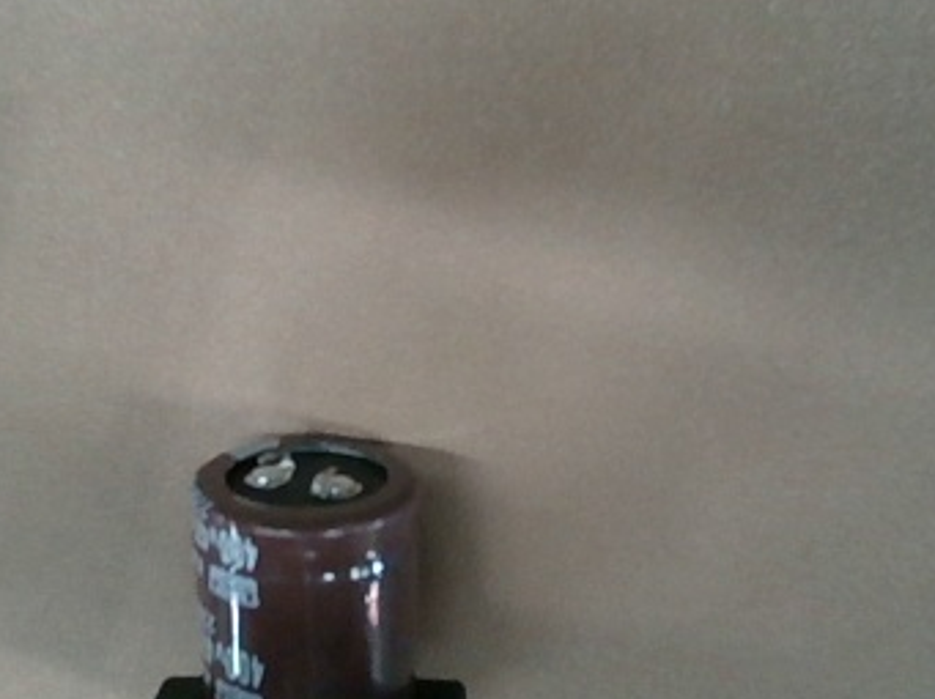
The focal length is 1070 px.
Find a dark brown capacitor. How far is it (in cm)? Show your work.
Position in the image: (302, 516)
Opposite edges: (207, 681), (412, 681)
Size in the image = 412 - 207 = 205 px
True size ~ 2.7 cm
Depth = focal length * true size / size in the image = 1070 * 2.7 / 205 = 14.1 cm
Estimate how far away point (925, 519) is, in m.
0.14
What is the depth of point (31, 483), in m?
0.17
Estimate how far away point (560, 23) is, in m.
0.12
